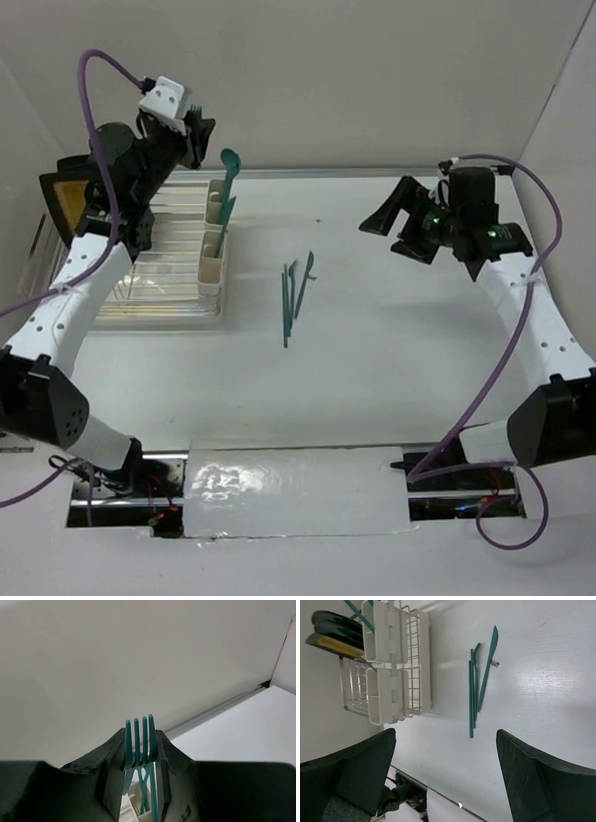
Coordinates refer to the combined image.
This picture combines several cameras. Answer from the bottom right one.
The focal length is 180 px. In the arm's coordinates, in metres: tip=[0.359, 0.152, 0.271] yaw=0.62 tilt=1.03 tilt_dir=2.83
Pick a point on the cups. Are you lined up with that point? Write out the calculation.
Cups: at (385, 660)
Where the gripper would land if lowered straight down: (547, 710)
Error right in the picture: about -0.284 m
Error up in the picture: about 0.100 m
Picture right, in the arm's axes = (cos(yaw), sin(yaw)) = (cos(0.62), sin(0.62)) = (0.814, 0.581)
Picture up, in the arm's axes = (-sin(yaw), cos(yaw)) = (-0.581, 0.814)
Move = error right * picture right + error up * picture up = -0.284 * (0.814, 0.581) + 0.100 * (-0.581, 0.814) = (-0.289, -0.084) m
Goal = tip + move = (0.359, 0.152) + (-0.289, -0.084) = (0.070, 0.068) m
Length of the move = sqrt((-0.289)^2 + (-0.084)^2) = 0.301 m
Lined up (within 0.02 m)? 0.301 >= 0.02, so no
